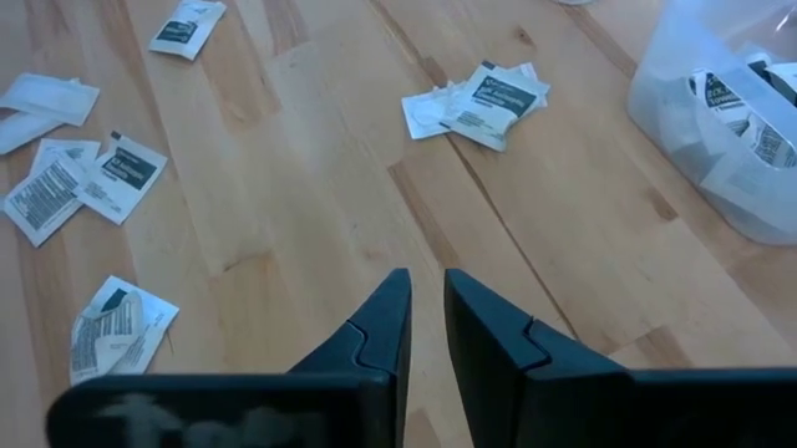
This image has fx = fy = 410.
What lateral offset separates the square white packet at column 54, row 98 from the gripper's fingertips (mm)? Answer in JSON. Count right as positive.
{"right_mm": -286}
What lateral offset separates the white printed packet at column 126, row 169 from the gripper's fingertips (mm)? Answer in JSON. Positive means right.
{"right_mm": -204}
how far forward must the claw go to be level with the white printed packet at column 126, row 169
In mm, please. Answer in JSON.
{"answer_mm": 187}
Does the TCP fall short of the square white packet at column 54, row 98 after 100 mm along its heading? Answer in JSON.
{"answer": true}
